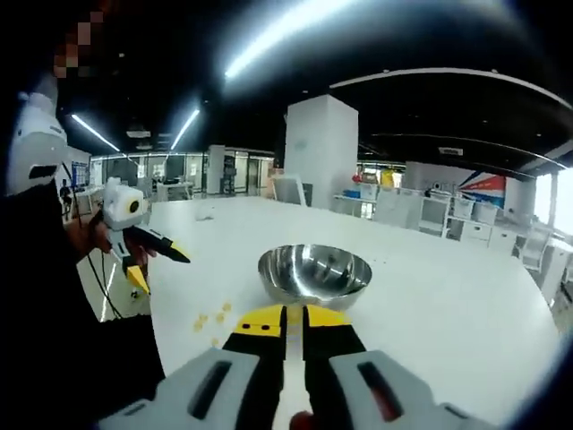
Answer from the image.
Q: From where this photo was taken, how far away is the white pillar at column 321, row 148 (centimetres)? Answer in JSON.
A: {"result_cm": 309.8}
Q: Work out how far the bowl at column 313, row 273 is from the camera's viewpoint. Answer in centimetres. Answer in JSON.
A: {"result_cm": 36.3}
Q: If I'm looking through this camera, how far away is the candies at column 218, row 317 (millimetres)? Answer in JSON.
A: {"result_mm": 271}
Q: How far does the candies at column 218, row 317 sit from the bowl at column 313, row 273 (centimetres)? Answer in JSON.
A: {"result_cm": 20.0}
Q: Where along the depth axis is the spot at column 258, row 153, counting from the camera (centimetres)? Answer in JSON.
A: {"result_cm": 637.3}
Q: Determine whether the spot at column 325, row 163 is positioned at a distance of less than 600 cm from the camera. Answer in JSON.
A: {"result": true}
